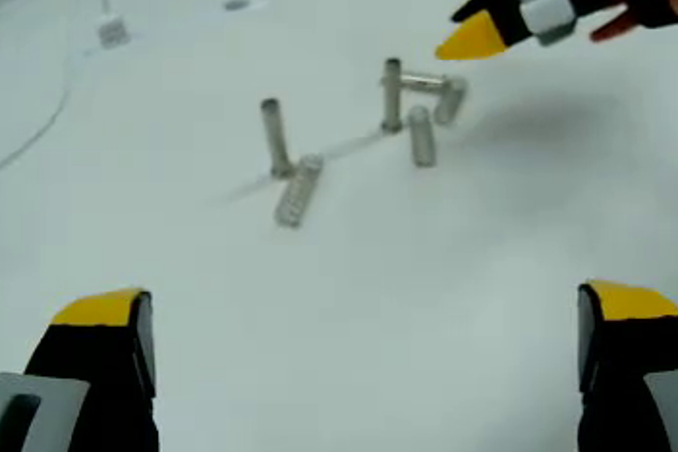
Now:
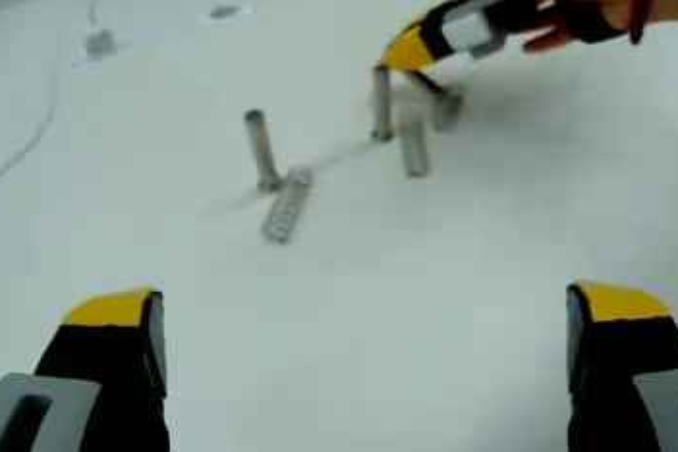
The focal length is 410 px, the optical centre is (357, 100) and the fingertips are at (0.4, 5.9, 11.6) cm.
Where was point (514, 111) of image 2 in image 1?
[525, 106]
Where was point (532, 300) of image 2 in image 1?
[536, 294]
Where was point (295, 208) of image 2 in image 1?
[306, 195]
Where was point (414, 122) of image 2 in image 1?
[422, 115]
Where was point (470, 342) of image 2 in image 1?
[476, 333]
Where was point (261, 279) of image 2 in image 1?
[269, 265]
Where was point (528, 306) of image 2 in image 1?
[533, 299]
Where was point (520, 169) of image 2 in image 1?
[527, 163]
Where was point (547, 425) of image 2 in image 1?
[551, 422]
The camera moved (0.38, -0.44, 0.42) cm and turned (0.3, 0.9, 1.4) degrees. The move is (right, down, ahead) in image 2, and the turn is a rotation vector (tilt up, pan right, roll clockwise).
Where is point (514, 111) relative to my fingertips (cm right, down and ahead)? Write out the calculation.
Match in image 1: (525, 106)
Lens distortion: small
Without the rotation = (525, 106) rotated by (-0.3, -0.9, -1.4) degrees = (518, 104)
Parallax in y = 104 − 111 = -7 px, too small to triangulate
Estimated depth ≈ 32.0 cm
Right of the camera ≈ 12.9 cm
Down from the camera ≈ 0.9 cm
Offset = (right, down, depth) − fingertips = (12.9, 0.9, 32.0) − (0.4, 5.9, 11.6) = (12.5, -5.0, 20.4) cm
Is that point where the fingertips would close? no
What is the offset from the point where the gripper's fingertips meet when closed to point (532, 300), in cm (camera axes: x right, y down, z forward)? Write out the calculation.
Match in image 1: (536, 294)
Lens distortion: too large to triangulate
Estimated depth ≈ 18.5 cm
Right of the camera ≈ 9.3 cm
Down from the camera ≈ 10.6 cm
Offset = (right, down, depth) − fingertips = (9.3, 10.6, 18.5) − (0.4, 5.9, 11.6) = (8.9, 4.7, 6.9) cm
Is that point where the fingertips would close? no
